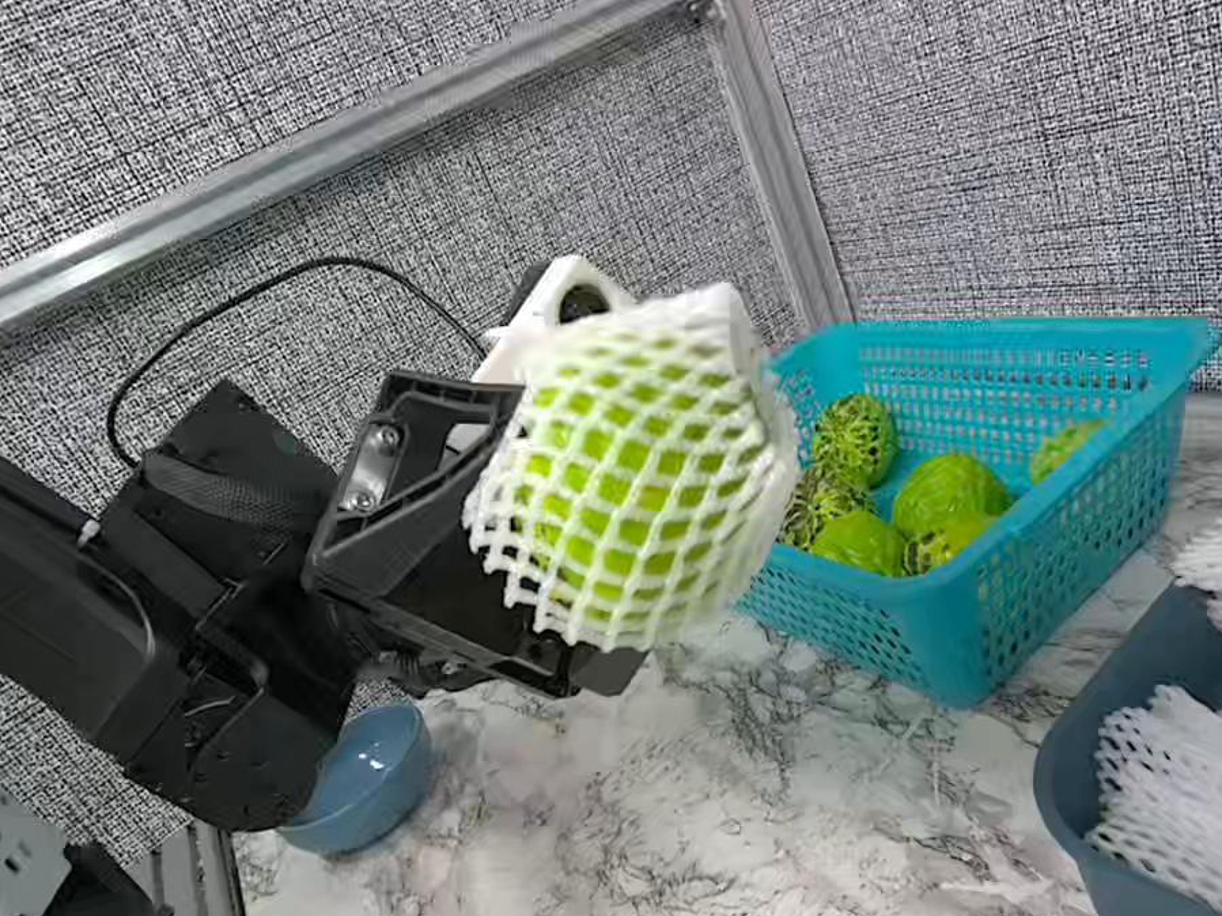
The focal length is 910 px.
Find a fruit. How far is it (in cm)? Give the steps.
Position in the image: (950, 488)
Endpoints: (893, 506), (997, 477)
Apparent size = √((997 − 893)² + (506 − 477)²) = 108 px
Real size ≈ 6.6 cm
Distance = focal length × real size / apparent size = 910 × 6.6 / 108 = 55.6 cm
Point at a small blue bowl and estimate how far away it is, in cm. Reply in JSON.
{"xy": [370, 788], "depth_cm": 62.0}
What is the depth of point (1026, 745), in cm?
46.9
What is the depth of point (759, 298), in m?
0.992
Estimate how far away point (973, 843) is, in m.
0.435
